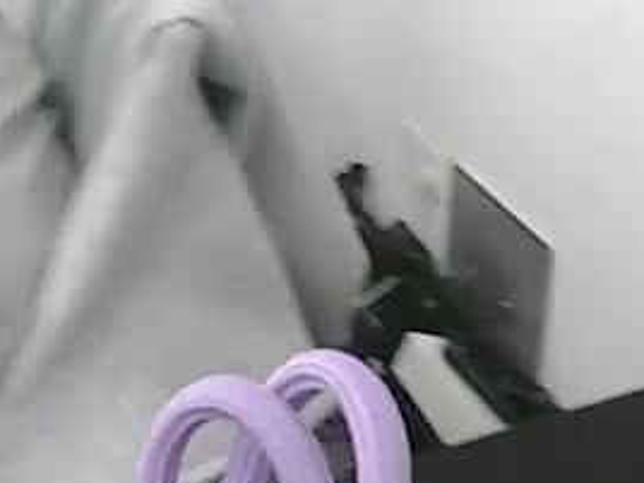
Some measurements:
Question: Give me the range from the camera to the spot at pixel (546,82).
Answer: I'd say 46 in.

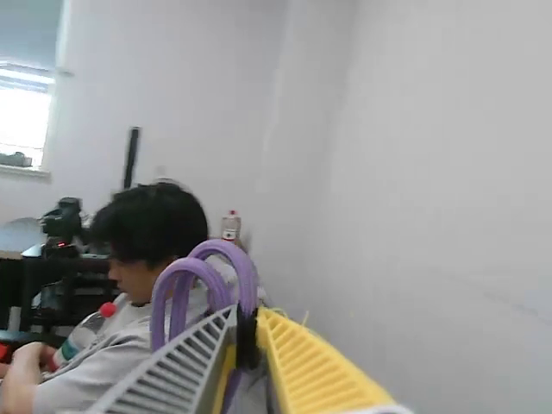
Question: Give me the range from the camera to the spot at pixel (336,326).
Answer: I'd say 58 in.

